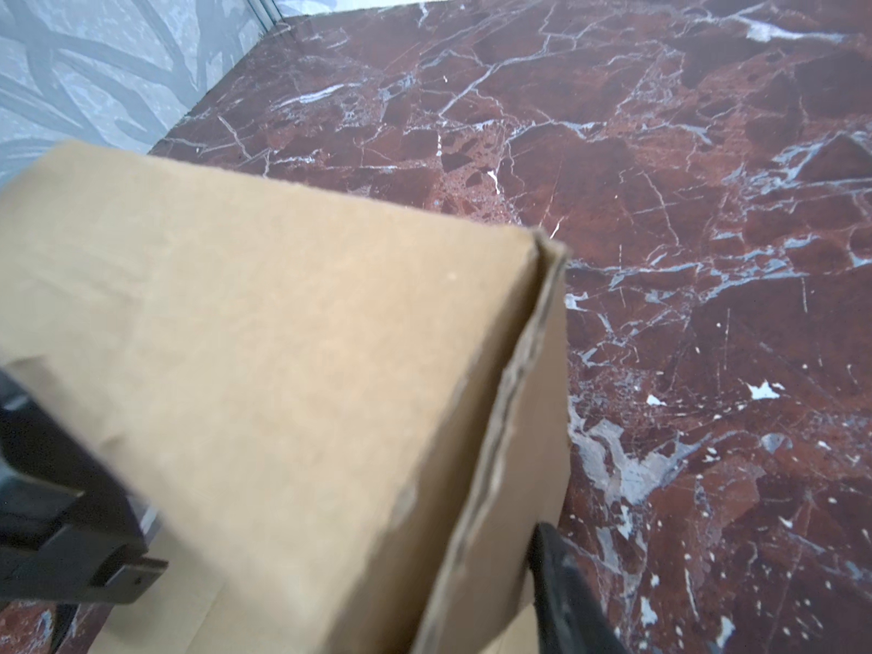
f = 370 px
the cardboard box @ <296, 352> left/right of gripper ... Left.
